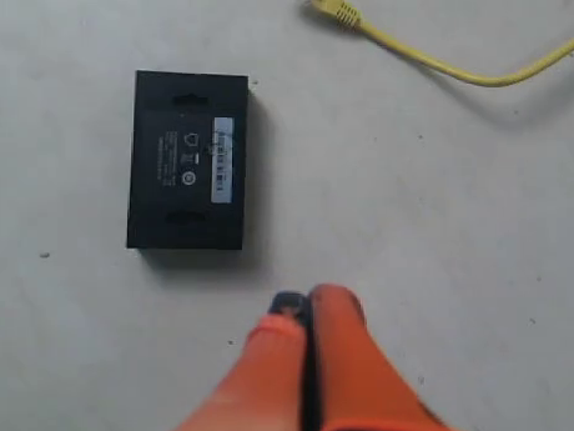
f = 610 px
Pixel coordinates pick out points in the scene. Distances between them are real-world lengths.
Kindly provide the distance between the point at x=126, y=337 and the point at x=81, y=289. Answer in a sentence.
=> The point at x=81, y=289 lies at a distance from the point at x=126, y=337 of about 32 millimeters.
Taking 60 millimeters as the threshold, is the point at x=320, y=380 beyond it from the camera? Return a boolean.
=> true
distance the point at x=486, y=180 and the point at x=320, y=380
Answer in a sentence.
=> Between the point at x=486, y=180 and the point at x=320, y=380, the distance is 250 millimeters.
Camera-to-point at x=126, y=337 range? Answer in a sentence.
=> The estimated depth of the point at x=126, y=337 from the camera is 305 millimeters.
Depth reading at the point at x=287, y=108? Answer in a sentence.
=> The estimated depth of the point at x=287, y=108 from the camera is 313 millimeters.
